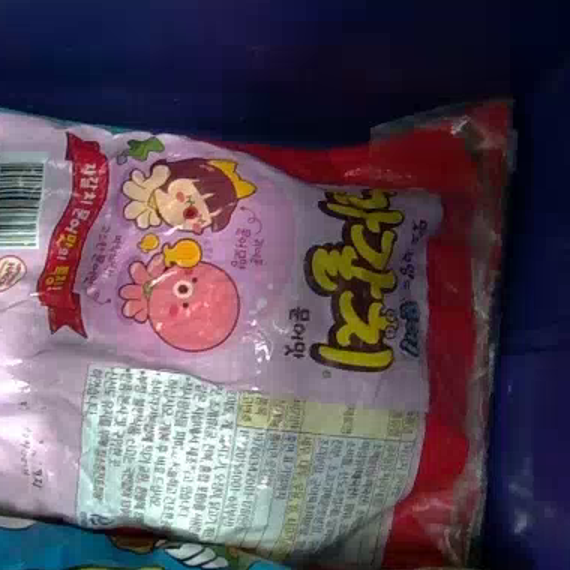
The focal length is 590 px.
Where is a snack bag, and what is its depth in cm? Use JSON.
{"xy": [195, 341], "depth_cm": 17.2}
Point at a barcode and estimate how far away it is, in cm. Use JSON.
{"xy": [15, 177], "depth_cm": 18.1}
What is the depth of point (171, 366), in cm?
17.2
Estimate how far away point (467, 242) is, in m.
0.193
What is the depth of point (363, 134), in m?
0.227
